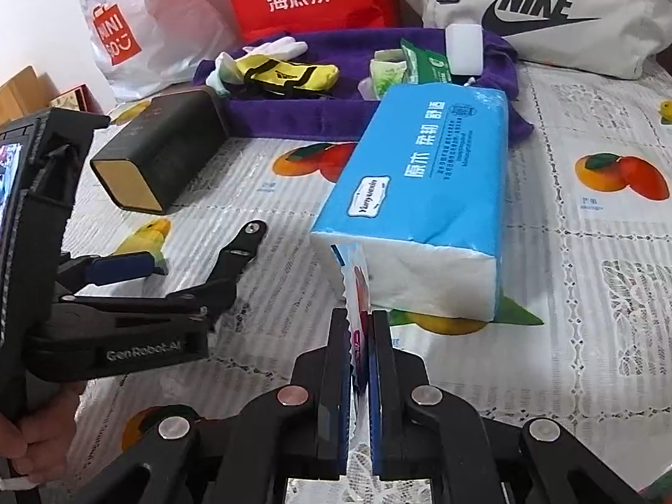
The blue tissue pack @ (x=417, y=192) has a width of 3.4 in.
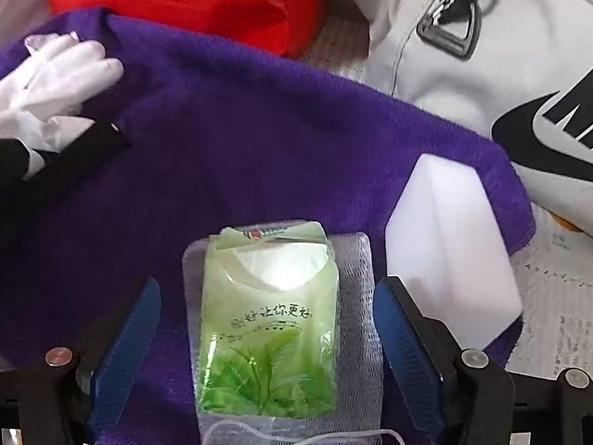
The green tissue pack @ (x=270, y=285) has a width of 2.1 in.
